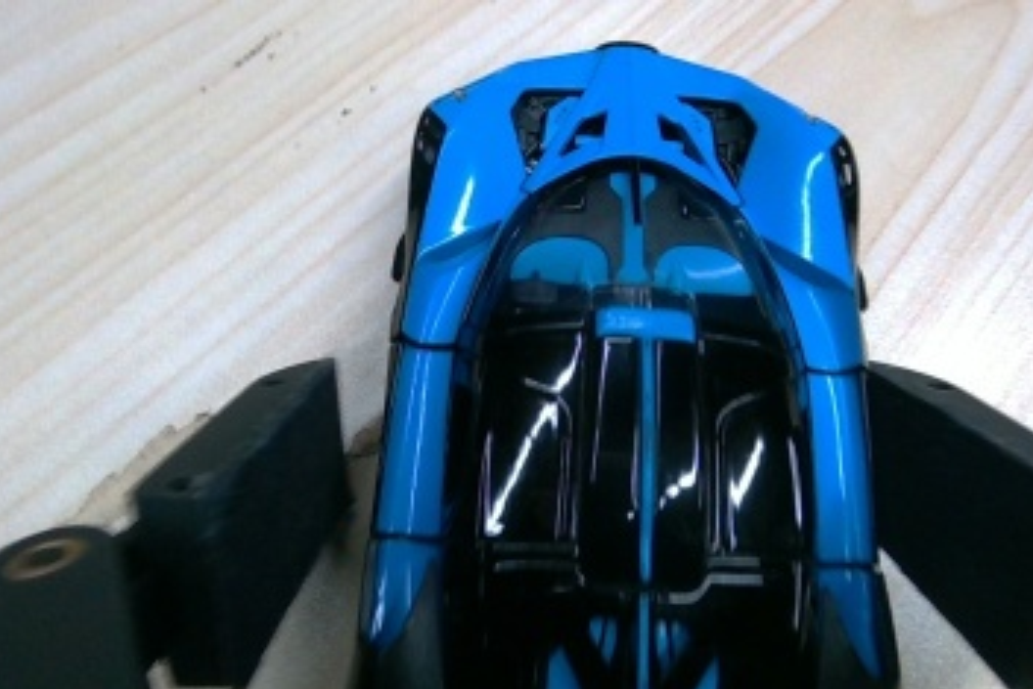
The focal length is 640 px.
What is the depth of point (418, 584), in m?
0.068
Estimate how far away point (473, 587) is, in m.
0.067
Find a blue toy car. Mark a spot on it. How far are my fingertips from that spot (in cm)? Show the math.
Where the fingertips would meet: pixel (591, 394), depth ≈ 11.4 cm
Blue toy car: pixel (626, 549), depth ≈ 6.5 cm
Ahead = object depth - fingertip depth = 6.5 - 11.4 = -4.9 cm
Right of the fingertips ≈ 0.0 cm
Down from the fingertips ≈ 1.3 cm
Total distance = √(ahead² + right² + down²) = √((-4.9)² + 0.0² + 1.3²) = 5.1 cm
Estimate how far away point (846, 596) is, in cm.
7.0
